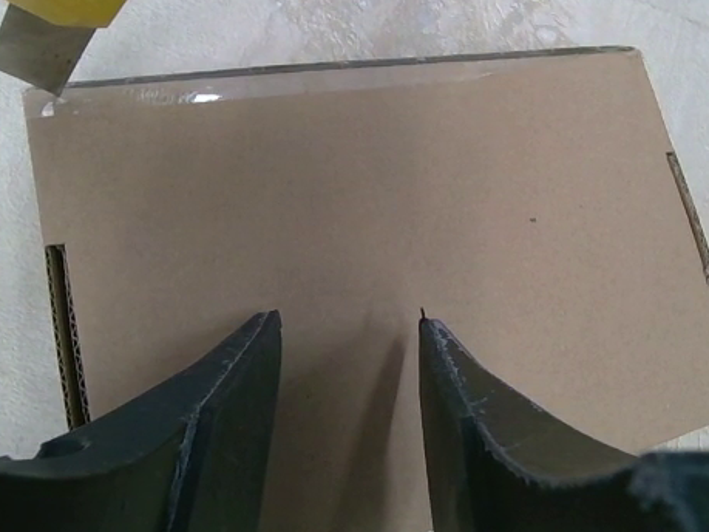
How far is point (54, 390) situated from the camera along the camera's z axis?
17.1 cm

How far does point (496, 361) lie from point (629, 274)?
57 millimetres

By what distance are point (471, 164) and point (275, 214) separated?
63 millimetres

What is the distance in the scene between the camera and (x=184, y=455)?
0.253ft

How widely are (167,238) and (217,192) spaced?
18 mm

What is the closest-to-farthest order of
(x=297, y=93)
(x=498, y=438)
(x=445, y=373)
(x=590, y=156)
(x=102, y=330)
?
(x=498, y=438)
(x=445, y=373)
(x=102, y=330)
(x=297, y=93)
(x=590, y=156)

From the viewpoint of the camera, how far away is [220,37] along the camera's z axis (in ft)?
0.665

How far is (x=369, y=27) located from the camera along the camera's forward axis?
22.0 cm

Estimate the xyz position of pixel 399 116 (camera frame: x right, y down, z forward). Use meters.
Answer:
(0.014, -0.045, 0.180)

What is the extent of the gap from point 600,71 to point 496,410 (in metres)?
0.163

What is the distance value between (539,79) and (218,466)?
16.5 cm

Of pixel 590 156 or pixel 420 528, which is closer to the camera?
pixel 420 528

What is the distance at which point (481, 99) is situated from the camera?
0.622ft

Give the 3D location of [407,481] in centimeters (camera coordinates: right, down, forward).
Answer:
(1.4, 5.7, 16.2)

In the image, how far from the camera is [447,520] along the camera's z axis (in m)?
0.092

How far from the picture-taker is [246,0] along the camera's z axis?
8.17 inches

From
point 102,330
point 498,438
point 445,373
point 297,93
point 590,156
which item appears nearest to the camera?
point 498,438

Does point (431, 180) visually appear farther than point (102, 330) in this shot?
Yes

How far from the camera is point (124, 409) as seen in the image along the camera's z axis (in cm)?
9.1

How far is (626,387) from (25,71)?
18.5 cm

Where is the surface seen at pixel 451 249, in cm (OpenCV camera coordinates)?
(2.9, -0.5, 17.6)

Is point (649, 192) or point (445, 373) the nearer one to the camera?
point (445, 373)

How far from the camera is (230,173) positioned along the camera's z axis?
16.2cm
